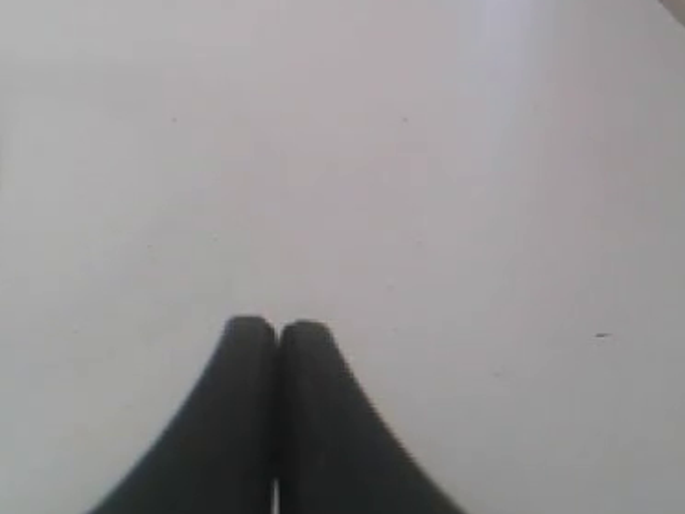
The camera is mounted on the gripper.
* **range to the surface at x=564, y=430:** 0.301 m
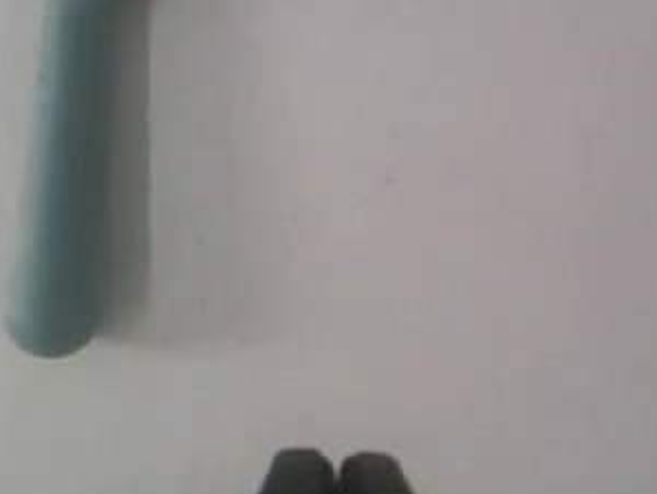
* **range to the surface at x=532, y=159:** 0.274 m
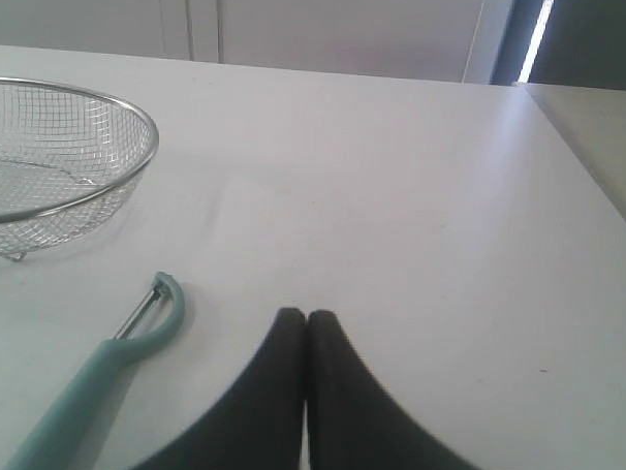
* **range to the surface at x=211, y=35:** 0.976 m
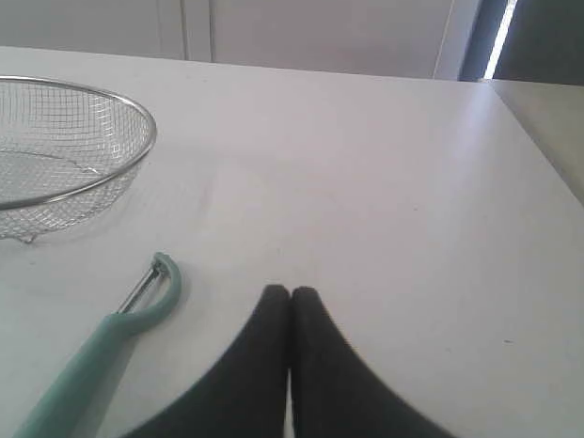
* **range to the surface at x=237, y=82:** 0.656 m
